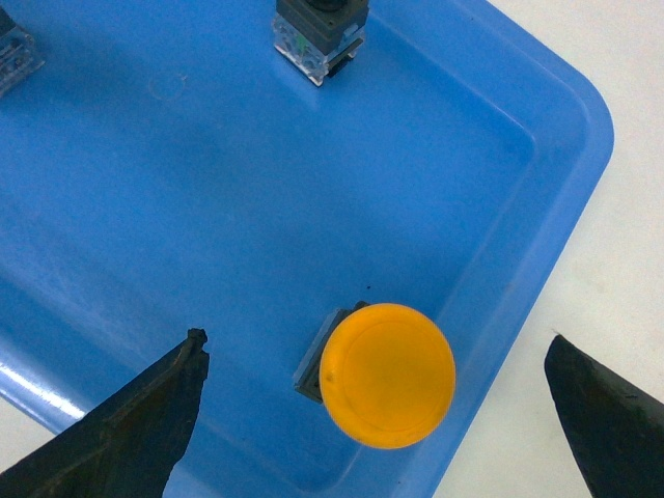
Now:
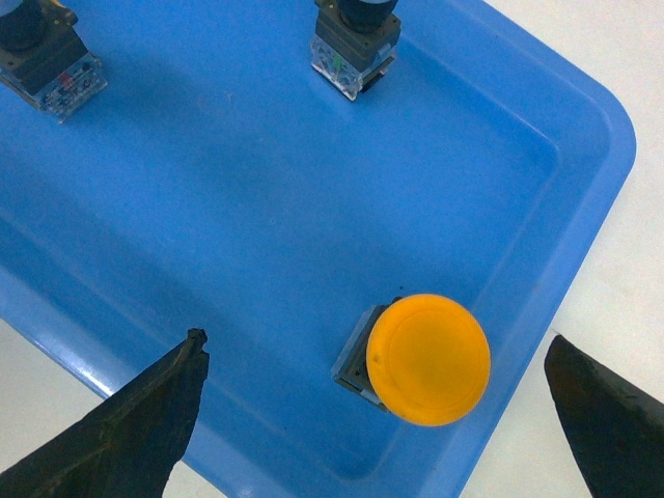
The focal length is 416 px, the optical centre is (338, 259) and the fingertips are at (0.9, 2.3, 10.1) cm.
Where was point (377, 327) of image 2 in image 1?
[332, 340]
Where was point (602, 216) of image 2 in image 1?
[578, 211]
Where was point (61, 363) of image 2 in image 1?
out of view
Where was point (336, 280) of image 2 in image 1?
[300, 280]
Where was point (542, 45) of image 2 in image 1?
[519, 29]
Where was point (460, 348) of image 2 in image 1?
[422, 364]
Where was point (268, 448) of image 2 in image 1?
[222, 462]
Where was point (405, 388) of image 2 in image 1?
[361, 410]
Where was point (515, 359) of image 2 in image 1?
[487, 361]
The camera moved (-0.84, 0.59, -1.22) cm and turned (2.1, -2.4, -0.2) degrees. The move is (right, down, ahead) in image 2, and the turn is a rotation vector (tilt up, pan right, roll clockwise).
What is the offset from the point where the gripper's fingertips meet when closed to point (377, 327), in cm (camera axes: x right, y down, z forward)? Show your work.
Match in image 1: (332, 340)
Lens distortion: small
Without the rotation = (332, 340) rotated by (-2.1, 2.4, 0.2) degrees = (349, 356)
Shift in y = 356 − 327 = 29 px
Pixels from centre = 356 − 259 = 97 px
Depth = (focal length × move down − pixels from centre × move ahead) ÷ shift = (416 × 0.59 − 97 × (-1.22)) ÷ 29 = (245.44 − (-118.34)) ÷ 29 = 363.78 ÷ 29 = 12.5 cm
Right of the camera = (x − centre x) × depth ÷ focal length = (377 − 338) × 12.5 ÷ 416 = 1.2 cm
Down from the camera = (y − centre y) × depth ÷ focal length = (327 − 259) × 12.5 ÷ 416 = 2.0 cm
From the fingertips = (right, down, depth) − fingertips = (1.2, 2.0, 12.5) − (0.9, 2.3, 10.1) = (0.3, -0.3, 2.4) cm
Between the fingers? no
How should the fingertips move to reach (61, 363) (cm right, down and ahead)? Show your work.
Match in image 1: out of view, so can't triangulate
Depth by eye ≈ 14.5 cm
Right of the camera = (x − centre x) × depth ÷ focal length = (61 − 338) × 14.5 ÷ 416 = -9.7 cm
Down from the camera = (y − centre y) × depth ÷ focal length = (363 − 259) × 14.5 ÷ 416 = 3.6 cm
From the fingertips = (right, down, depth) − fingertips = (-9.7, 3.6, 14.5) − (0.9, 2.3, 10.1) = (-10.6, 1.3, 4.4) cm
Between the fingers? no
